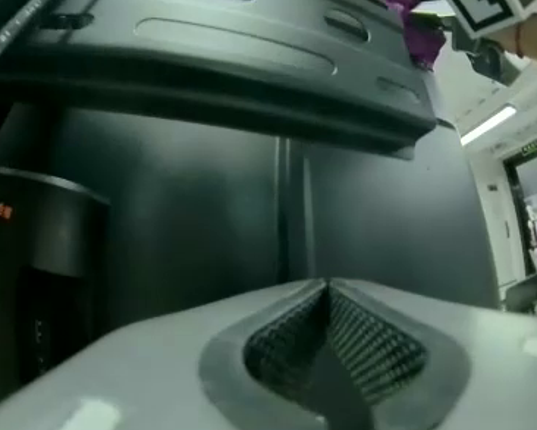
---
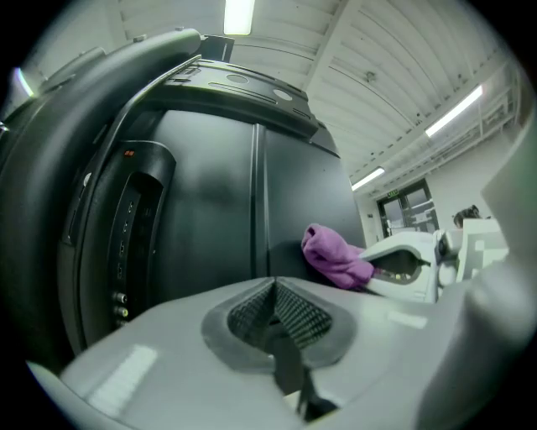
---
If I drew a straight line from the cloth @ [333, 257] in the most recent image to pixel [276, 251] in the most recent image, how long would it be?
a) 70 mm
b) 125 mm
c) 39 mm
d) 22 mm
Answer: a
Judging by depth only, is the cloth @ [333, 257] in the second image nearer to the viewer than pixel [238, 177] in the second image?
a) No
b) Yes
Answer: b
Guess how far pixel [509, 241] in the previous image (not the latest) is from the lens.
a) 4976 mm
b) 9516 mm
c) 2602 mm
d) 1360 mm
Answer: c
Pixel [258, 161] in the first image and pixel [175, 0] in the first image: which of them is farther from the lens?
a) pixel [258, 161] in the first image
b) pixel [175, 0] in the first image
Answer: a
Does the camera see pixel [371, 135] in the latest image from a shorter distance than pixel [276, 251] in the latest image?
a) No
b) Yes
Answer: a
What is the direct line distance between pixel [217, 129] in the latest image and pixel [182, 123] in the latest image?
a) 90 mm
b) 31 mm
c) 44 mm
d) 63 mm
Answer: d
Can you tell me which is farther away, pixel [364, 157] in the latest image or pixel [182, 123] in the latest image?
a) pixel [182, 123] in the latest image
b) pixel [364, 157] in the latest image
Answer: b
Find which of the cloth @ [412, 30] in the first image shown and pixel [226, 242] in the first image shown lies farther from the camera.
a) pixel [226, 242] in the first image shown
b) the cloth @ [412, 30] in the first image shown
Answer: b
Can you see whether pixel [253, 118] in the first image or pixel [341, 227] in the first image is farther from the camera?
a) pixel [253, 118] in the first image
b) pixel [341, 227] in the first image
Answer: b
